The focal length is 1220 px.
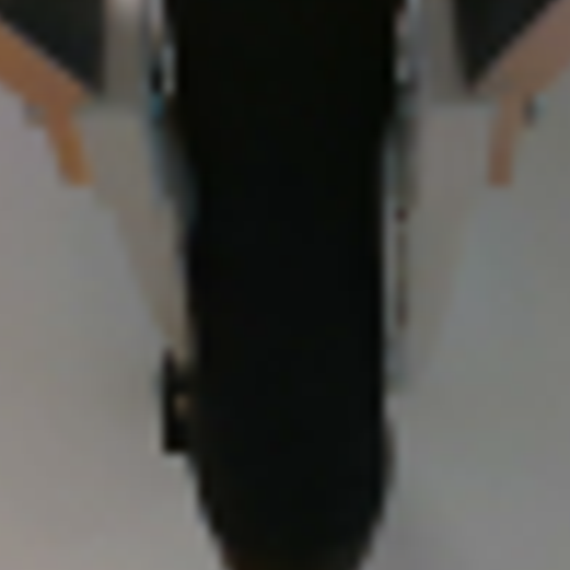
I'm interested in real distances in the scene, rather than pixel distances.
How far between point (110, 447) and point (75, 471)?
0.01 metres

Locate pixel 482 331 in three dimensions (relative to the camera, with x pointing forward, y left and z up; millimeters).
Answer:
(297, -48, -11)

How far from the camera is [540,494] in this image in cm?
31.5

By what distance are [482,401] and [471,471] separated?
0.82 inches

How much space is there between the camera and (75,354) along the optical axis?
0.32 metres

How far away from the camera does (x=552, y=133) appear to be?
276mm

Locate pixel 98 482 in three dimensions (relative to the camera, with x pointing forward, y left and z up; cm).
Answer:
(33.7, 5.1, -5.4)

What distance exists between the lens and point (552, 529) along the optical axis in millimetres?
320

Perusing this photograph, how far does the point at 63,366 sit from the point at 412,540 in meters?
0.10

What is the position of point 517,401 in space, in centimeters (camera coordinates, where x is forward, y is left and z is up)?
(30.4, -5.8, -2.9)

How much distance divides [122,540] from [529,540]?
0.373 ft

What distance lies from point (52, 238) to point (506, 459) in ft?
0.42

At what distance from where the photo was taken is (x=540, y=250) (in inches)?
11.29

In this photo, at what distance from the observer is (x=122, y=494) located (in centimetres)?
33.9

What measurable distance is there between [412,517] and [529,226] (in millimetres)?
88

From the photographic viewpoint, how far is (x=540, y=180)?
281 mm

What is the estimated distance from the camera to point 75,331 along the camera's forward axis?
31.5cm

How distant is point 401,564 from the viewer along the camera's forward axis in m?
0.33
